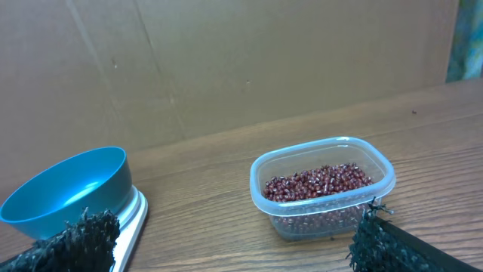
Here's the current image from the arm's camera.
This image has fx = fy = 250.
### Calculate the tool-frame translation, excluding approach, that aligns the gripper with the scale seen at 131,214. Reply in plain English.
Go 16.2 cm to the left and 18.8 cm down.

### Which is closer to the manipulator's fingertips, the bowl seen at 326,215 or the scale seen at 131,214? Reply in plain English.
It's the bowl that's closer.

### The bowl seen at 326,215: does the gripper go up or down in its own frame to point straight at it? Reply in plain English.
In the end effector's frame, pointing straight at the bowl seen at 326,215 requires the gripper to move down.

